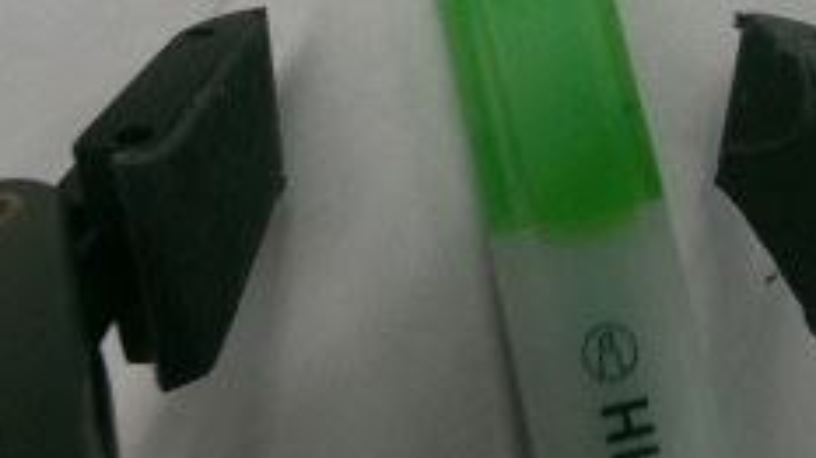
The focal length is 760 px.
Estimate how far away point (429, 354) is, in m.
0.11
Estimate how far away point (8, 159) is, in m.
0.11
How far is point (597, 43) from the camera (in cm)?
9.9
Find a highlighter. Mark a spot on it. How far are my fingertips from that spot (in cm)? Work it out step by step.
Where the fingertips would meet: at (485, 103), depth ~ 10.8 cm
Highlighter: at (586, 242), depth ~ 9.6 cm
Forward = object depth - fingertip depth = 9.6 - 10.8 = -1.2 cm
Right of the fingertips ~ 1.2 cm
Down from the fingertips ~ 1.8 cm
Total distance = sqrt(forward**2 + right**2 + down**2) = sqrt((-1.2)**2 + 1.2**2 + 1.8**2) = 2.5 cm
